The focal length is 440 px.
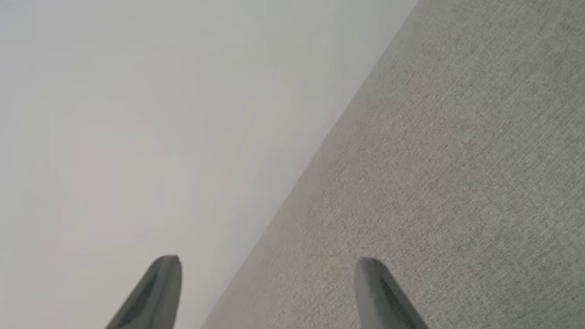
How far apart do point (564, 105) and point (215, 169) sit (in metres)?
0.493

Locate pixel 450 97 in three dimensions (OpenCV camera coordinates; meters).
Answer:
(0.087, -0.036, 0.255)

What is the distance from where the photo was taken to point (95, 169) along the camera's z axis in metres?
0.602

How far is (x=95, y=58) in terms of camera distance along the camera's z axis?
1.739ft

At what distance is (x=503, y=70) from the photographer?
0.227m

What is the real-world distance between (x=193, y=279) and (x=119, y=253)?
0.421 ft

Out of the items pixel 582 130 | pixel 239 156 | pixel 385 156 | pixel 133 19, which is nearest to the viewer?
pixel 582 130

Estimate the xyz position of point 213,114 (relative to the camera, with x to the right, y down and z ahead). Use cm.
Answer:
(-10.5, -6.5, 58.6)

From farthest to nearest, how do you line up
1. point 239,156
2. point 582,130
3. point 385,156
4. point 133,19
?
point 239,156
point 133,19
point 385,156
point 582,130

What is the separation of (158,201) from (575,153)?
0.562 m

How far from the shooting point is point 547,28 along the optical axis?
213 millimetres

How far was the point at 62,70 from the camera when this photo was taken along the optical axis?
0.531 m

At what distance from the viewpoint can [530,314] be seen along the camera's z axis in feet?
0.535

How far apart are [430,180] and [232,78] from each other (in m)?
0.377

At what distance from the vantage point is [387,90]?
33.6 centimetres

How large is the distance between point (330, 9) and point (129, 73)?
25.7 cm

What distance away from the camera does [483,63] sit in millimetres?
243

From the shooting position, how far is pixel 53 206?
623mm

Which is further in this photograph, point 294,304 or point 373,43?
point 373,43

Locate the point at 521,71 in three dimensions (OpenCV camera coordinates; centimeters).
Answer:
(10.6, -4.3, 21.5)

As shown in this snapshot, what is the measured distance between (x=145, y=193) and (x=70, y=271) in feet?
0.666

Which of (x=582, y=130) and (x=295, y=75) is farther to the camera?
(x=295, y=75)

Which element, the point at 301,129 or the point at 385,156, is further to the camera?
the point at 301,129
